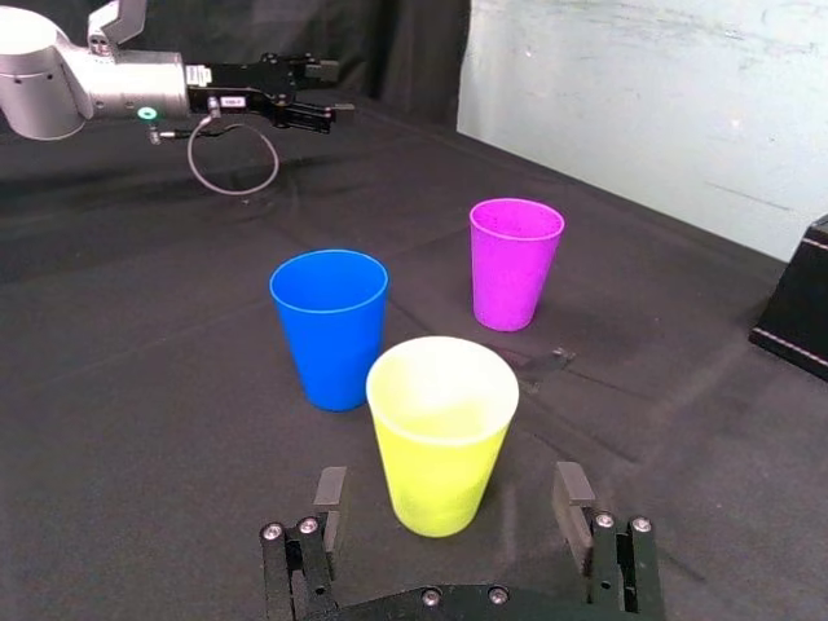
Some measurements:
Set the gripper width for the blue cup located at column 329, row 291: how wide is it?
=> 5.3 cm.
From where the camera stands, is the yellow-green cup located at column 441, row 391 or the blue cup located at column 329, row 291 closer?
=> The yellow-green cup.
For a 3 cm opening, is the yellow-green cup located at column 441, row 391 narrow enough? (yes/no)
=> No.
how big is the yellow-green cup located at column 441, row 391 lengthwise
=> 8.9 cm.
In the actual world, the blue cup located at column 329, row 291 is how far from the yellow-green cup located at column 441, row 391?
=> 10.9 cm.
